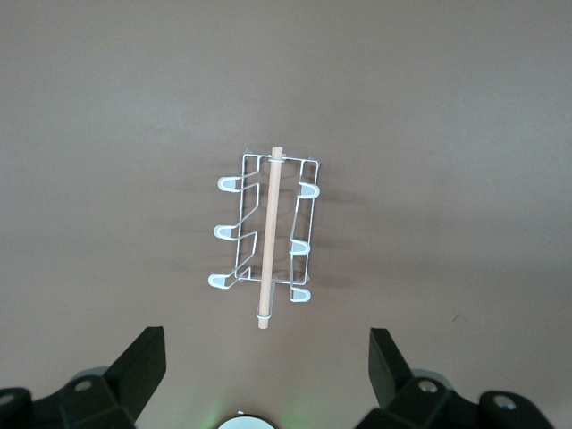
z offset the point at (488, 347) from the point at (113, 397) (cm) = 56.6
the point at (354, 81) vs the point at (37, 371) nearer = point at (354, 81)
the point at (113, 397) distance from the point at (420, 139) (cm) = 60.8
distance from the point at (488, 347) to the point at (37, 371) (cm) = 90.0
